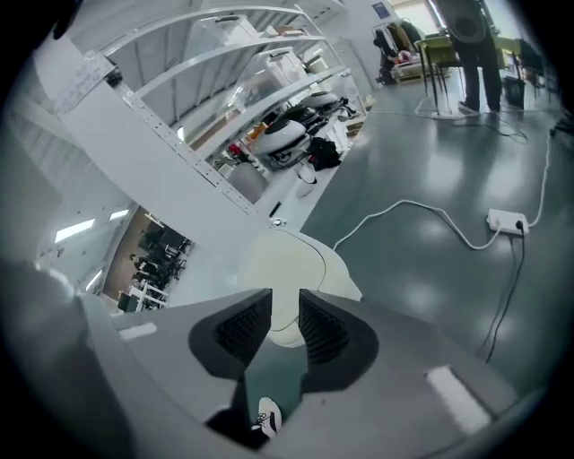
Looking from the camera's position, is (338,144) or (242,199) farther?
(338,144)

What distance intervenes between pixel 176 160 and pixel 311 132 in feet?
3.00

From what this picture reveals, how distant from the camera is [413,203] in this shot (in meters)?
0.56

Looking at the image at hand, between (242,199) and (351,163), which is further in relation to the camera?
(351,163)

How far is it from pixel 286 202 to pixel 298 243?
1236 mm

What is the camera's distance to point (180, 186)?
16.11 inches

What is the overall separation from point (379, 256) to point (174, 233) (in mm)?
5076

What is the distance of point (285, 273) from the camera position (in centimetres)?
29.2

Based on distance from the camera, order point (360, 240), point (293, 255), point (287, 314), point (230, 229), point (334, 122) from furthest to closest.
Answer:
point (334, 122), point (360, 240), point (230, 229), point (293, 255), point (287, 314)

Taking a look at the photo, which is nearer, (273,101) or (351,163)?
(273,101)

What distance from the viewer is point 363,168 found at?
0.92 m

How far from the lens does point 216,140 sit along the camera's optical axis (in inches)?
20.58

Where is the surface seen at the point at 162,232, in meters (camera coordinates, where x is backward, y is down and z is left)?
(-3.402, 0.190, 3.950)

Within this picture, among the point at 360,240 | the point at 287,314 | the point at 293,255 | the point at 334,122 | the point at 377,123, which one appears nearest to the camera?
the point at 287,314

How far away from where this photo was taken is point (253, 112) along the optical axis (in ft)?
1.95

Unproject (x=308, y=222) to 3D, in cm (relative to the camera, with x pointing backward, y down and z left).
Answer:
(-94.4, -2.7, -14.4)

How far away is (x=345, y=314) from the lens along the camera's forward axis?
0.07m

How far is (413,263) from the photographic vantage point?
17.23 inches

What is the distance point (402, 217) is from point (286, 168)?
737 mm

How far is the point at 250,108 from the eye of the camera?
1.905ft

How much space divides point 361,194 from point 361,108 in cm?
161.4

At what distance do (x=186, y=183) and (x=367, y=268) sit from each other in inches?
32.15

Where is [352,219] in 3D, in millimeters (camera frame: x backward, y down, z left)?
(-744, -43, -373)
